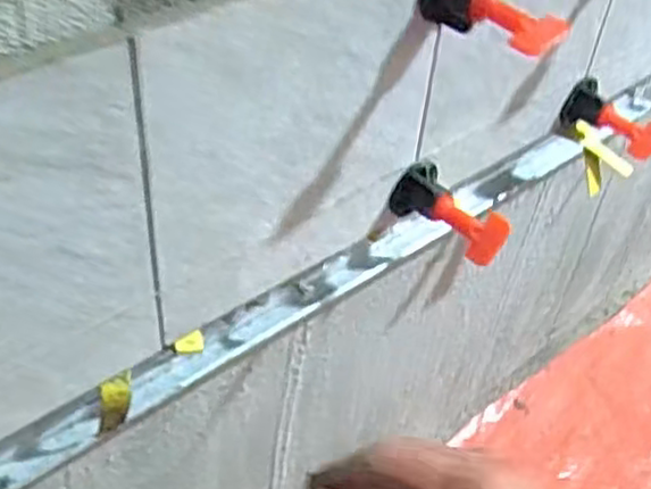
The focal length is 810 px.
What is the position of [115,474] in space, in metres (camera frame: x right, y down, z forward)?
(-0.110, 0.120, 0.430)

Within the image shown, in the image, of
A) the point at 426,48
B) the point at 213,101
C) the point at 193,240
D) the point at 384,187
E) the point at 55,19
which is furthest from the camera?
the point at 384,187

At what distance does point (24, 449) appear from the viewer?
36.4cm

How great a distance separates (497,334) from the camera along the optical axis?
2.341 ft

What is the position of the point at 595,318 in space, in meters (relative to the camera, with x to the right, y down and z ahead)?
(0.302, 0.083, 0.894)

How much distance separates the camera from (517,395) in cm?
81.8

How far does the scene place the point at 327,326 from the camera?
19.60 inches

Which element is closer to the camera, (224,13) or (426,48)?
(224,13)

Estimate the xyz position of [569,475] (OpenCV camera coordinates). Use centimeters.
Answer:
(23.2, 21.9, 76.0)

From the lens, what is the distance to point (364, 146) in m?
0.367

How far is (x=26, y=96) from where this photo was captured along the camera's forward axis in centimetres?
24.1

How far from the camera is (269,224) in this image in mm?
352

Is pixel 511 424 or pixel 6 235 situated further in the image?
pixel 511 424

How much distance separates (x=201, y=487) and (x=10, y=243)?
0.289 m

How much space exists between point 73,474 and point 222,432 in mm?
99

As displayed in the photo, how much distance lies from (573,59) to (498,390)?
1.379ft

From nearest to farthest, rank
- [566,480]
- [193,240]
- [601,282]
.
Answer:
[193,240], [566,480], [601,282]

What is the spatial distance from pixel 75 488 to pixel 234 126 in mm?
220

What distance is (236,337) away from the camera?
419mm

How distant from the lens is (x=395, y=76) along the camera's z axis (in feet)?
1.165

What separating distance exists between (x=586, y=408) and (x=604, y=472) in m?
0.073

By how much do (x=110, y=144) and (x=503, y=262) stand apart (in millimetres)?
423

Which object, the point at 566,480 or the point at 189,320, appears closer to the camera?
the point at 189,320
